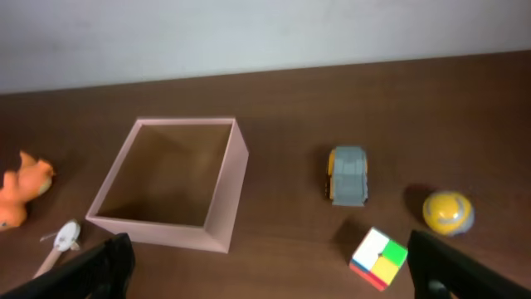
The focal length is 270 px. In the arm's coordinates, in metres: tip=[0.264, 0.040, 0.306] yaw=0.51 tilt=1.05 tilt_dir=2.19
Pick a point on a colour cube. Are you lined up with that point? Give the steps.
Colour cube: pixel (379, 257)
Where the gripper would land, going straight down: below the image
Error right in the image ≈ 0.097 m
Error up in the image ≈ 0.055 m
Image right, in the arm's axes = (cos(yaw), sin(yaw)) = (cos(0.51), sin(0.51)) = (0.873, 0.488)
Image up, in the arm's axes = (-sin(yaw), cos(yaw)) = (-0.488, 0.873)
Move = error right * image right + error up * image up = 0.097 * (0.873, 0.488) + 0.055 * (-0.488, 0.873) = (0.058, 0.095) m
New position = tip + move = (0.264, 0.040) + (0.058, 0.095) = (0.322, 0.135) m
Length of the move = sqrt(0.058^2 + 0.095^2) = 0.111 m
Lined up (within 0.02 m)? 0.111 >= 0.02, so no
